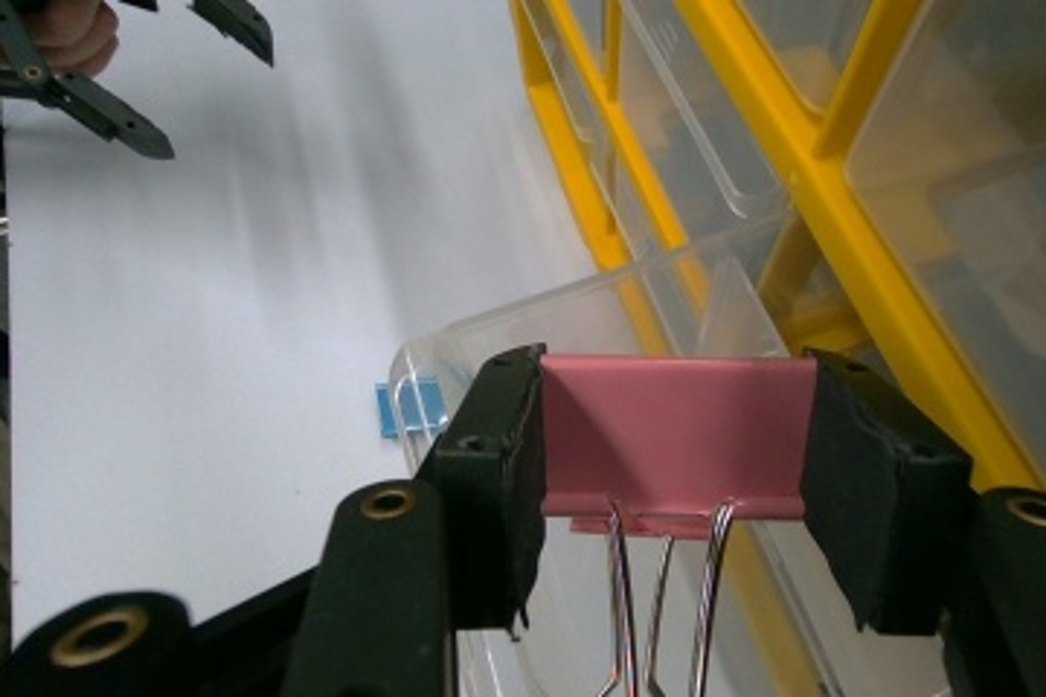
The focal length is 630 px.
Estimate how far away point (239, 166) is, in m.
0.399
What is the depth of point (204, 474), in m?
0.317
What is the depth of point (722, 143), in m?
0.158
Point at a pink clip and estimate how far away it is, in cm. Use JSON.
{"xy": [675, 431], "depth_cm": 9.3}
